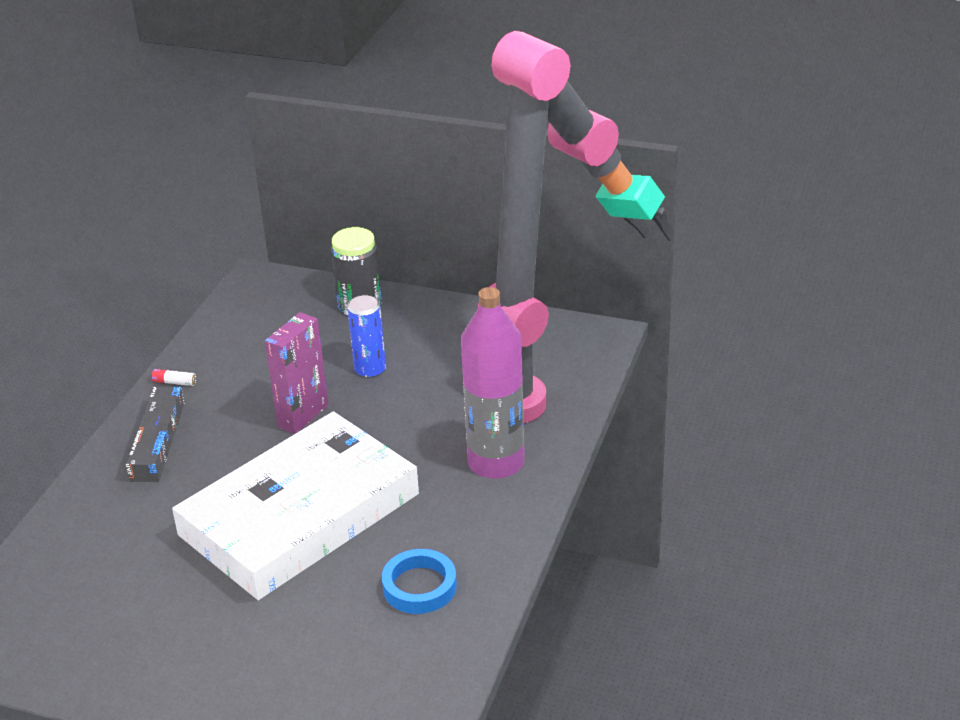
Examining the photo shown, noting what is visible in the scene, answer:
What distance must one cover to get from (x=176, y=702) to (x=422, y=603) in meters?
0.35

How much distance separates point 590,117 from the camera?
2.30 meters

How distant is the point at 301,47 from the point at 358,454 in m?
3.06

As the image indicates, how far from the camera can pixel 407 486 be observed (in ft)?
7.43

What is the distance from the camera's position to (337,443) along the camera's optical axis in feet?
7.58

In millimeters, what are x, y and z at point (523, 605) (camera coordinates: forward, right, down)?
(2101, 60, 339)

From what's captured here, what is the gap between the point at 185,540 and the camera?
2.23 meters

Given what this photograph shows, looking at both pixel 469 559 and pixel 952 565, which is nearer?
pixel 469 559

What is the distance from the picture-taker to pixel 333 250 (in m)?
2.62

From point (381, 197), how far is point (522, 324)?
0.61m

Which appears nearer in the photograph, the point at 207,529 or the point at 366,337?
the point at 207,529

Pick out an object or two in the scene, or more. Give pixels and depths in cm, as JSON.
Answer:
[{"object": "can", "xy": [366, 336], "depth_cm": 247.5}, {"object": "bottle", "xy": [493, 390], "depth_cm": 221.3}]

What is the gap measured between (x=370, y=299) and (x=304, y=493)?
1.300ft

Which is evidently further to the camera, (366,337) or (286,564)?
(366,337)

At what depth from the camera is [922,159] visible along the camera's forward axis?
4.43m

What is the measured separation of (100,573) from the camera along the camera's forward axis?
2.18 meters

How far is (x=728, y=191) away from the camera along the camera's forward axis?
4326 millimetres

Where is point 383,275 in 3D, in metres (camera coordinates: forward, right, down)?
(2.916, -0.185, -0.162)
